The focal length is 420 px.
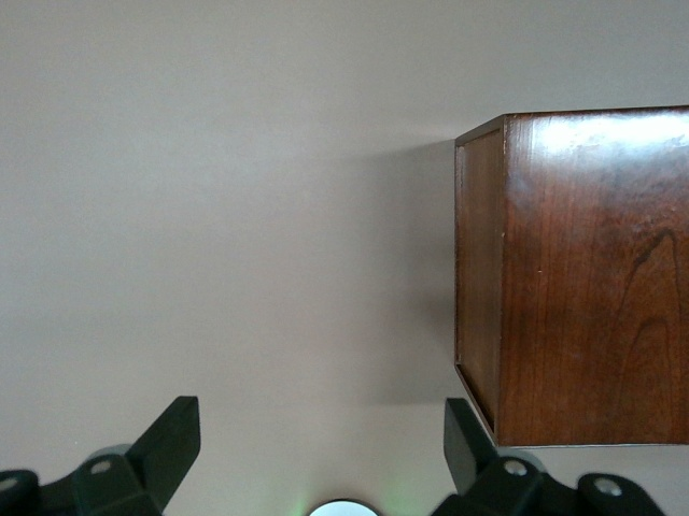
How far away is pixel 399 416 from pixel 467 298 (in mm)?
240

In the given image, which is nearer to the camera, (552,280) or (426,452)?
(552,280)

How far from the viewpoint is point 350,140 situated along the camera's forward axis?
1.957ft

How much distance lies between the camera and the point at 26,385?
680 millimetres

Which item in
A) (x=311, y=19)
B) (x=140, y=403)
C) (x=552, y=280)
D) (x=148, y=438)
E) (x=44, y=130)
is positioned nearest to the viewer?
(x=148, y=438)

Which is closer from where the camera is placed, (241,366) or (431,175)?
(431,175)

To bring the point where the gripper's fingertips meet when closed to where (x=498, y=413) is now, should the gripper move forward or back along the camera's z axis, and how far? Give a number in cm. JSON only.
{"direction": "forward", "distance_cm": 27.2}

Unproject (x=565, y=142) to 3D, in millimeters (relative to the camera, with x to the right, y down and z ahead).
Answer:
(203, -112, 385)

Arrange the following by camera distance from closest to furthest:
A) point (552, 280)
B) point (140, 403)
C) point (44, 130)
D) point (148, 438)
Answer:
point (148, 438) < point (552, 280) < point (44, 130) < point (140, 403)

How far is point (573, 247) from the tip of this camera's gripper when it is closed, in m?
0.339

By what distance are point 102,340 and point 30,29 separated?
0.462 metres

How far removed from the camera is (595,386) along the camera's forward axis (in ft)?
1.394

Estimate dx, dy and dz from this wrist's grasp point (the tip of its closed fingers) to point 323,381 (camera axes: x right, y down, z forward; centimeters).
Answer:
(-2.8, 12.6, 49.8)

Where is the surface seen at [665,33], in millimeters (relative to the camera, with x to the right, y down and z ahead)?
(427, -308, 559)

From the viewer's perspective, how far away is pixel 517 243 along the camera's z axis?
403 millimetres

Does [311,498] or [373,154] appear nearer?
[373,154]

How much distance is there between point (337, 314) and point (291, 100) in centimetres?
32.1

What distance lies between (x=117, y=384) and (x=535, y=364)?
627mm

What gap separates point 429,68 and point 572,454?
64.0cm

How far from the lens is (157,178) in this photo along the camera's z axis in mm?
615

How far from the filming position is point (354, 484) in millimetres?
693

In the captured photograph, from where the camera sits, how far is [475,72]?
0.574 m

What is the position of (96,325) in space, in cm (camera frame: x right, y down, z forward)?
(-40.0, 10.0, 65.8)

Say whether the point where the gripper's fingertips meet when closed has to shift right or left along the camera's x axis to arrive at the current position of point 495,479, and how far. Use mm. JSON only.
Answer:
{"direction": "right", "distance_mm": 47}

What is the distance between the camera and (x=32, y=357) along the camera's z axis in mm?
671

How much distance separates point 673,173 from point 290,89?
46.4 centimetres

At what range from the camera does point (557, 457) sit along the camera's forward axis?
2.205ft
